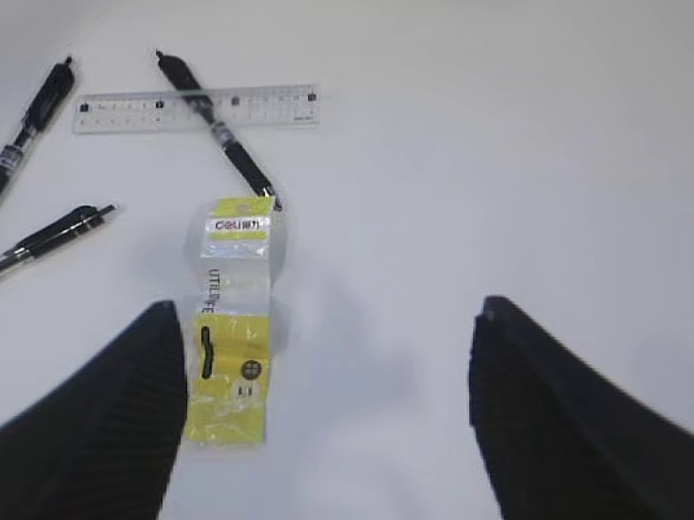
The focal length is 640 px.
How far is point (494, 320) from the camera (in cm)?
10.7
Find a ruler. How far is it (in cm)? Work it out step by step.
Position in the image: (104, 113)
Edge pixels: (75, 115), (319, 104)
Size in pixels = √((319 − 75)² + (115 − 104)²) = 244 px
Actual size ≈ 16.0 cm
Depth = focal length × actual size / size in pixels = 640 × 16.0 / 244 = 42.0 cm
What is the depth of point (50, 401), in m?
0.082
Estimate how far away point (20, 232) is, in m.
0.383
